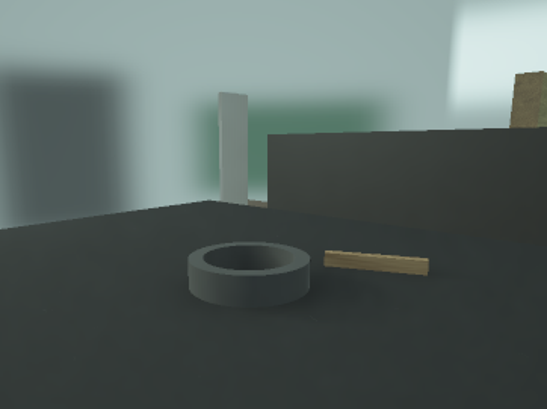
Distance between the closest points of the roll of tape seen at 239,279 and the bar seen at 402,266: 3.8 centimeters
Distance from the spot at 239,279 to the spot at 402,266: 16.5 centimeters
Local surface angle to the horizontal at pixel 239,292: 90°
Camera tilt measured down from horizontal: 9°
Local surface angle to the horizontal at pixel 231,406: 0°
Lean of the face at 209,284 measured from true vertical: 0°
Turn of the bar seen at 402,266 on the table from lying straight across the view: 15°
